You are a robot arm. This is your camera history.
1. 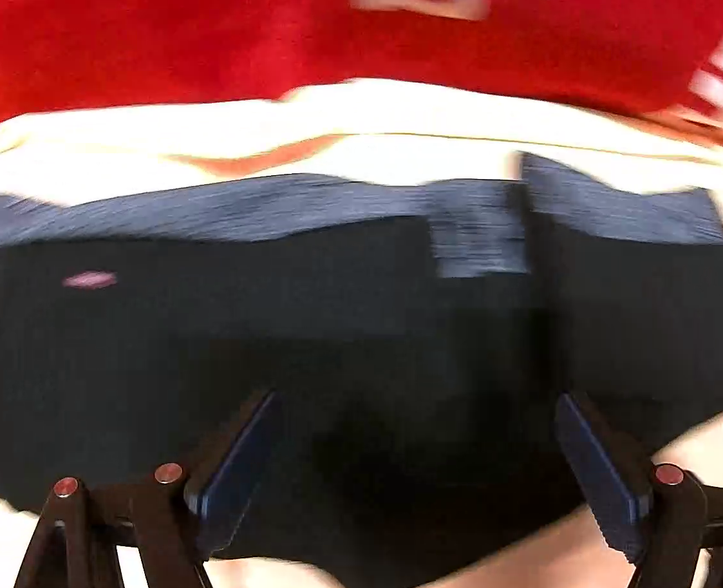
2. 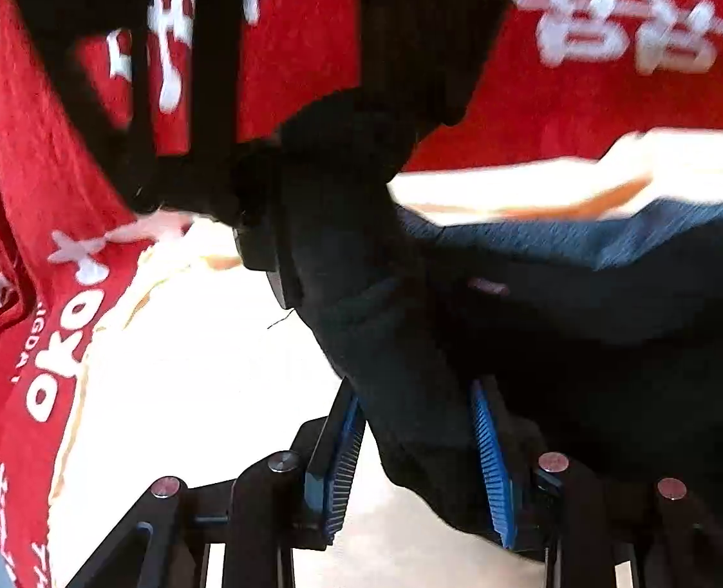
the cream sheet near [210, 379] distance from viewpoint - 0.248 m.
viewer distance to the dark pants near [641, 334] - 0.143 m.
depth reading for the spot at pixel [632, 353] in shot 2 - 0.141 m.
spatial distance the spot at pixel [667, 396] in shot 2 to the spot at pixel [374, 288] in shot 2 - 0.138 m.
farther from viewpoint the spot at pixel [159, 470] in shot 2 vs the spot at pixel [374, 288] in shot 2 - The spot at pixel [159, 470] in shot 2.
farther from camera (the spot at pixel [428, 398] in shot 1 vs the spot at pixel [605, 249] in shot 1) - The spot at pixel [605, 249] in shot 1.
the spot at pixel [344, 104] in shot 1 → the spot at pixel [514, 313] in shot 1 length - 0.156 m.
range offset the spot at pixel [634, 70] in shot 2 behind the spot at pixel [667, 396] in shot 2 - 0.051 m.
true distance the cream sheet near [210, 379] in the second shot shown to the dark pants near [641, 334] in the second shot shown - 0.249 m.
